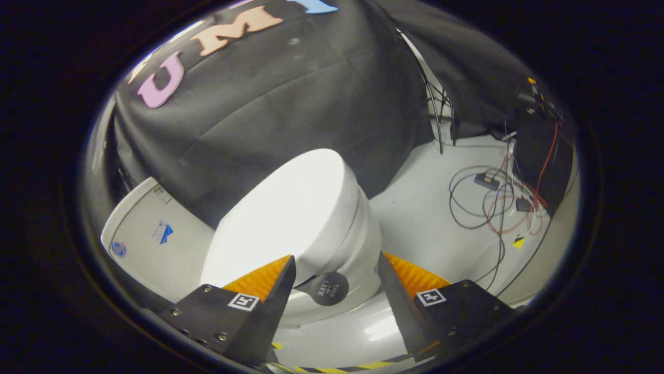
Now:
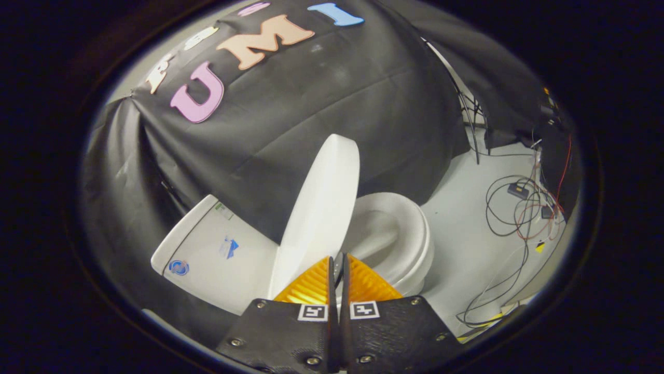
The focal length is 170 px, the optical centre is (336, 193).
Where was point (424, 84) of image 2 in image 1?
[385, 70]
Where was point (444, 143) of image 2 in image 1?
[404, 130]
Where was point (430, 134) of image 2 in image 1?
[386, 118]
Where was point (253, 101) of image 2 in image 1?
[207, 84]
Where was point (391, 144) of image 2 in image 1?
[343, 126]
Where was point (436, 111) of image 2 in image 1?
[394, 96]
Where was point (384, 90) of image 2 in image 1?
[342, 72]
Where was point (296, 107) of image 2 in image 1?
[247, 88]
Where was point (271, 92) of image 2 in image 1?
[225, 74]
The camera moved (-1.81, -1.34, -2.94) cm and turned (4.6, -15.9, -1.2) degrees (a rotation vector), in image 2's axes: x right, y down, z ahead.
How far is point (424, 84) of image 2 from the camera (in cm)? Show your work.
In image 1: (385, 70)
Lens distortion: too large to triangulate
Estimated depth ≈ 46.3 cm
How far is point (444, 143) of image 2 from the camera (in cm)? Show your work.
In image 1: (404, 130)
Lens distortion: too large to triangulate
Estimated depth ≈ 56.4 cm
